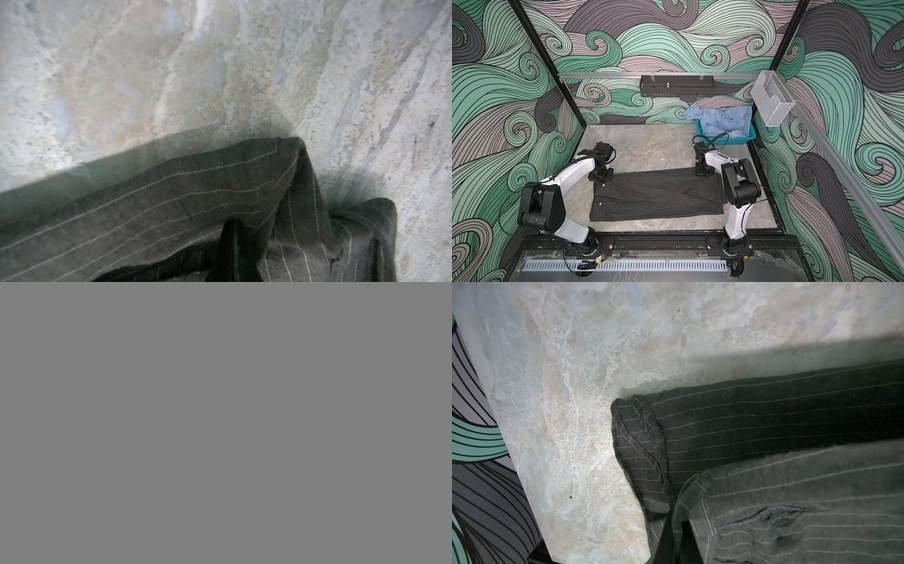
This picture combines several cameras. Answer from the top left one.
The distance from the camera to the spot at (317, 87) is 0.08 meters.
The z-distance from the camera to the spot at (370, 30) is 0.08 meters.
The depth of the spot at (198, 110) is 0.08 meters.
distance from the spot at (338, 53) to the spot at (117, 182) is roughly 0.13 meters
